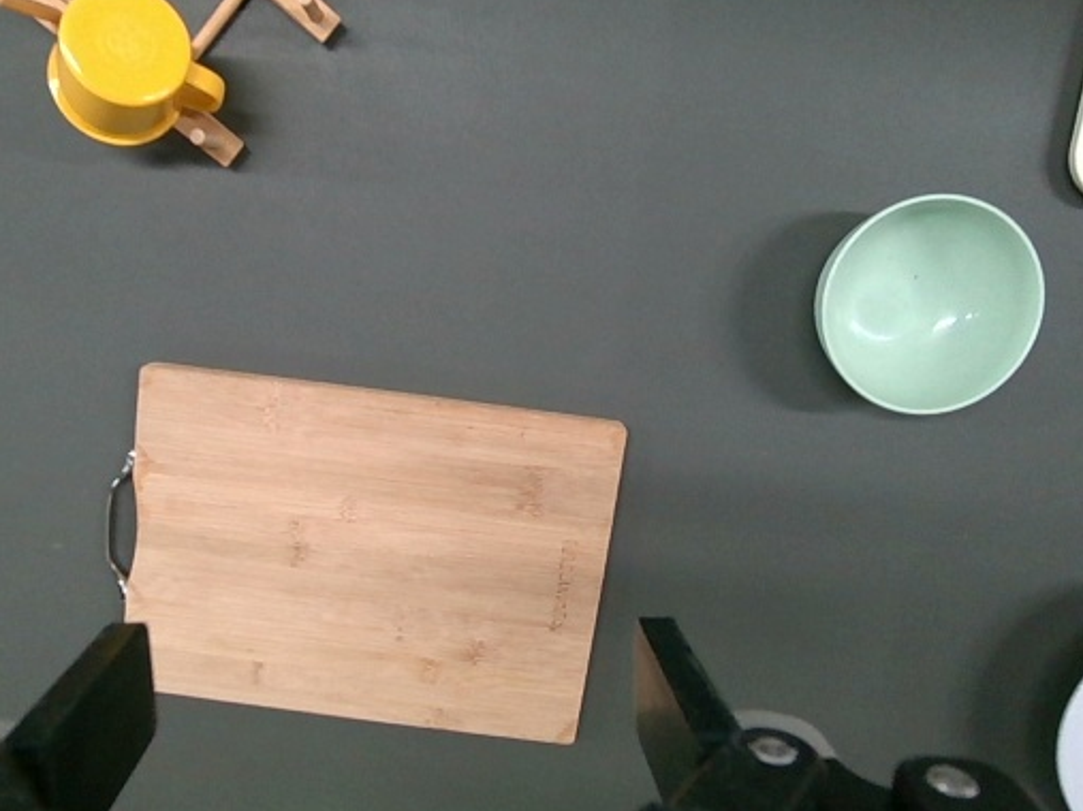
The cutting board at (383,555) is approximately 324 millimeters in width.
